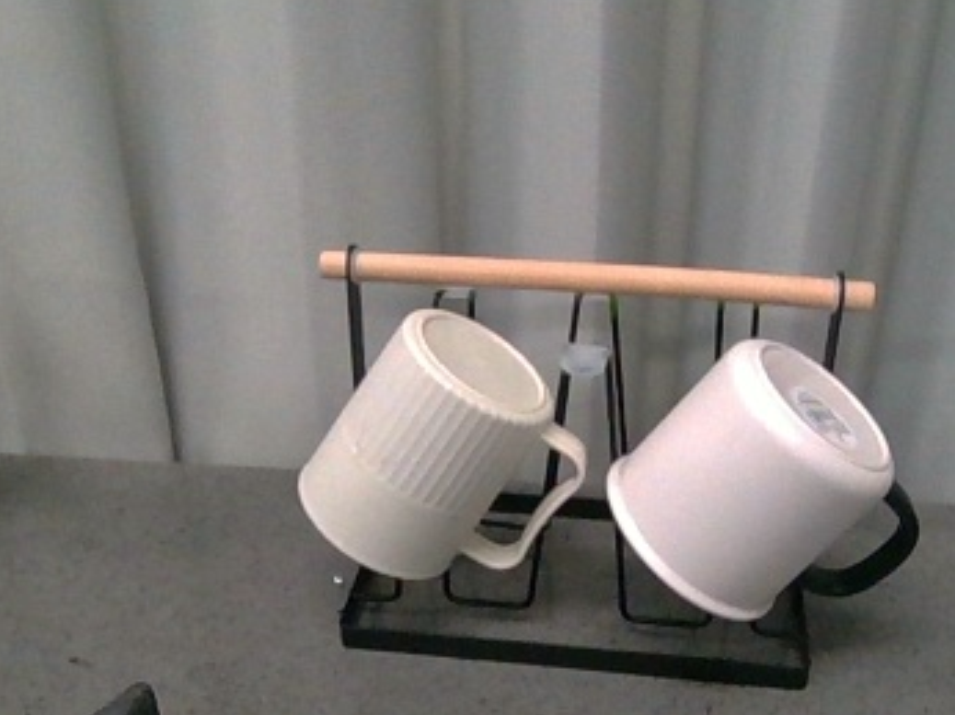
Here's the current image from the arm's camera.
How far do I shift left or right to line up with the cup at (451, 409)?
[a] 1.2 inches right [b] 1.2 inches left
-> b
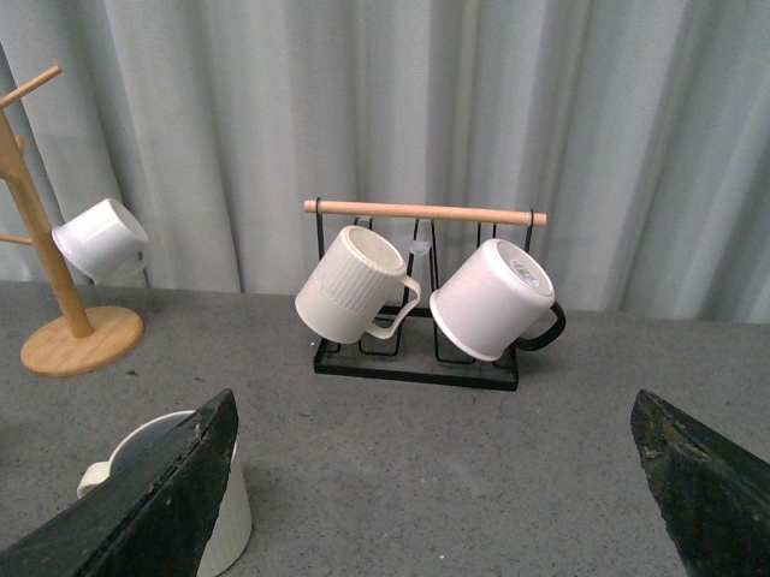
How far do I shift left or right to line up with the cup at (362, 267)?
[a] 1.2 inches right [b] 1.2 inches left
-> b
